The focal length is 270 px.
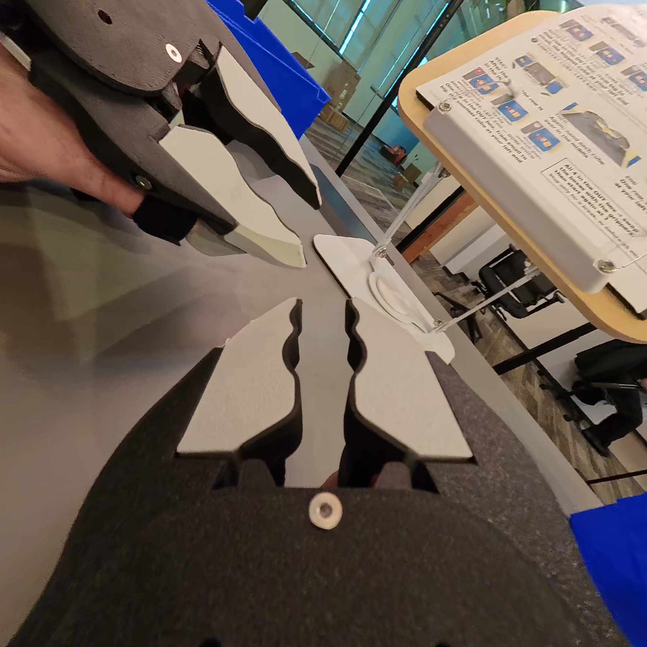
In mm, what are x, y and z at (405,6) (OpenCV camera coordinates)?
(1418, -5459, 4670)

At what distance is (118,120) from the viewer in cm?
9.5

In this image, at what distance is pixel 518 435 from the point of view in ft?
1.216

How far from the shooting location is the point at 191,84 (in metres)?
0.130

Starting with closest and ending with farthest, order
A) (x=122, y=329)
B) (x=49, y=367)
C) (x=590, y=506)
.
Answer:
(x=49, y=367) → (x=122, y=329) → (x=590, y=506)

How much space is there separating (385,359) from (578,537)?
1.285 ft

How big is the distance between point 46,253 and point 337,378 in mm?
197

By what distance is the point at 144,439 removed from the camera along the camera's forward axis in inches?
2.53

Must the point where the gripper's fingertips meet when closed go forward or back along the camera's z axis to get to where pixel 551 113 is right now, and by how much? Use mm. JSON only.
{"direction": "forward", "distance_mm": 122}

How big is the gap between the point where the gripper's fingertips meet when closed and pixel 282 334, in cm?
4.9

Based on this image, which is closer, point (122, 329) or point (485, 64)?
point (122, 329)

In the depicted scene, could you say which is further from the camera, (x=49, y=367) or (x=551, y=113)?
(x=551, y=113)

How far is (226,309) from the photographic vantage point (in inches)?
7.73

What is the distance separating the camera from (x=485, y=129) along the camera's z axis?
25.8cm

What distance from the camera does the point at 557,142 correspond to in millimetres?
256

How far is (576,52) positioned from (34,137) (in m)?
0.467

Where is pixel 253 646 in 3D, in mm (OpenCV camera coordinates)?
(-9, 43, 36)

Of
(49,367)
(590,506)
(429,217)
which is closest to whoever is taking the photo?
(49,367)

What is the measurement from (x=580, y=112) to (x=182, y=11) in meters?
0.353

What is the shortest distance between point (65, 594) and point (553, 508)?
0.087 meters

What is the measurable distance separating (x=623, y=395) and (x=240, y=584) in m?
4.304

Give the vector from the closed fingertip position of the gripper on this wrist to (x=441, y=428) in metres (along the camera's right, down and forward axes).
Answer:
(0.029, 0.037, -0.075)

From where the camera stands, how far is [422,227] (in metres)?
1.814

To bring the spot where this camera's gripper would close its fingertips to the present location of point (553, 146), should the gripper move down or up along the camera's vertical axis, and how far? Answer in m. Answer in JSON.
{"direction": "up", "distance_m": 0.156}

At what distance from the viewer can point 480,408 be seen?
73 mm

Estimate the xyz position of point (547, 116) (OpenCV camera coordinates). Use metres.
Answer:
(0.218, -0.201, 0.264)

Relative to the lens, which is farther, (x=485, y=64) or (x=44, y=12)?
(x=485, y=64)
